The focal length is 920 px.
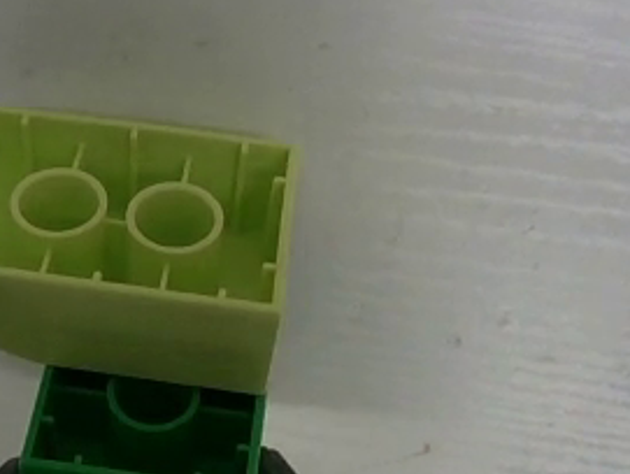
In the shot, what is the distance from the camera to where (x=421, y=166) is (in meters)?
0.15

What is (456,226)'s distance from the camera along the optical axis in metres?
0.15

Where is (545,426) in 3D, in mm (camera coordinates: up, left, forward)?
(-33, -39, 163)

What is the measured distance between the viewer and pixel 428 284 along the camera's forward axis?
15.5cm

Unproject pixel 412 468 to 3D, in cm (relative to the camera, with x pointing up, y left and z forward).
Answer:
(-4.2, -1.7, 16.6)

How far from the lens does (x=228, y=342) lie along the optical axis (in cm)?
11.9

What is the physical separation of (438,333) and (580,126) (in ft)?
0.13

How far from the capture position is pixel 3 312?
0.12 metres

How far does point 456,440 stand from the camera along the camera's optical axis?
16.4 cm

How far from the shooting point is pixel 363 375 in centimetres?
16.0

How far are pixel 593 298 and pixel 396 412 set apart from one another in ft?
0.12

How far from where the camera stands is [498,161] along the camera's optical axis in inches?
5.87

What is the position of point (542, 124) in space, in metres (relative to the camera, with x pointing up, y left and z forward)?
(0.016, -0.034, 0.147)

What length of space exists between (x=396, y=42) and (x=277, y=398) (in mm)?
62

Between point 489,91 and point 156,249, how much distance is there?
5.8cm

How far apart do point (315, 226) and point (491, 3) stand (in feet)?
0.14

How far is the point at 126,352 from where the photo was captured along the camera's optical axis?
121mm
